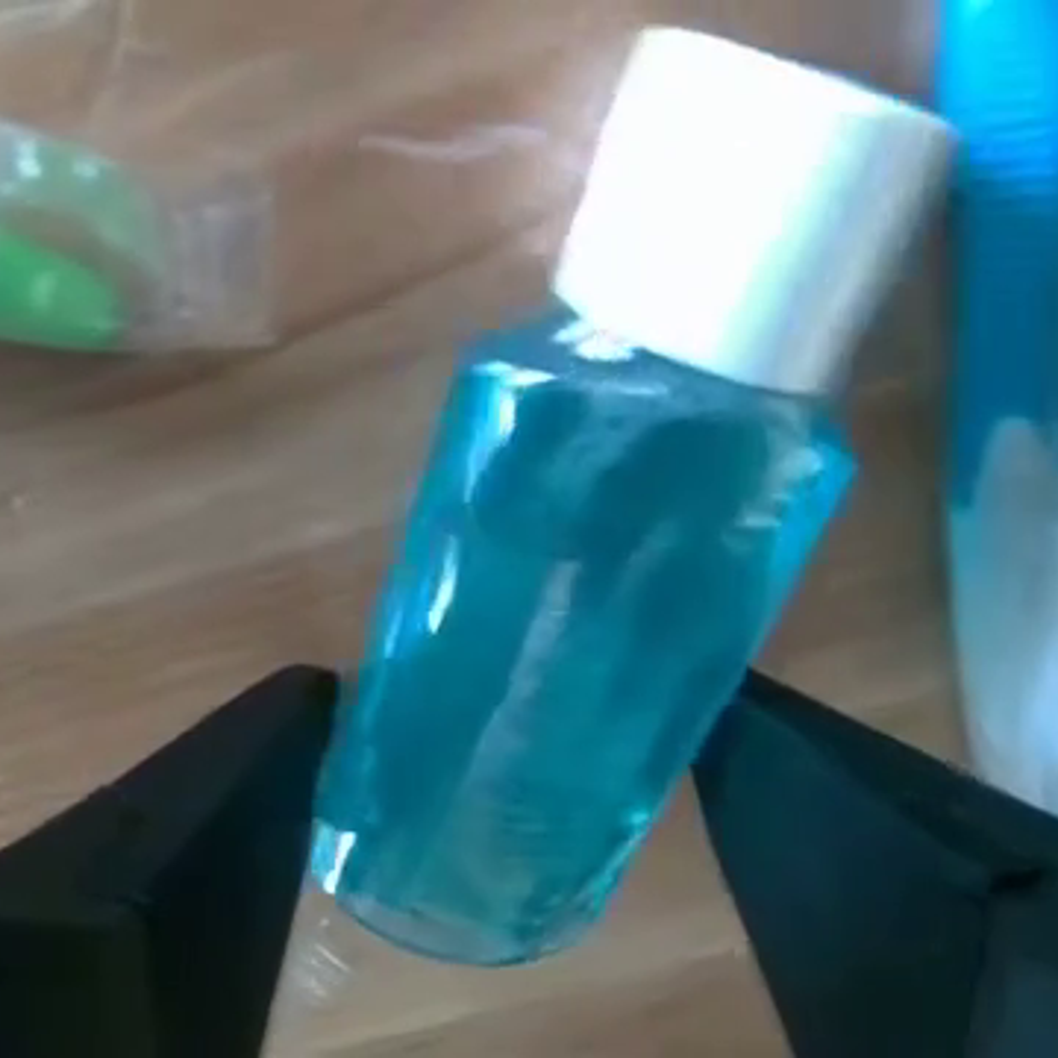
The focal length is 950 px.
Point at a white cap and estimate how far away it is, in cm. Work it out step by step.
Location: (768, 171)
Edge pixels: (701, 368), (801, 67)
Apparent size = sqrt((801 - 701)**2 + (368 - 67)**2) = 317 px
Physical size ~ 2.2 cm
Distance from the camera = focal length * physical size / apparent size = 950 * 2.2 / 317 = 6.6 cm
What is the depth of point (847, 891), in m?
0.072
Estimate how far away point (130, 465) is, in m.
0.098
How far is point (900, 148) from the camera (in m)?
0.067
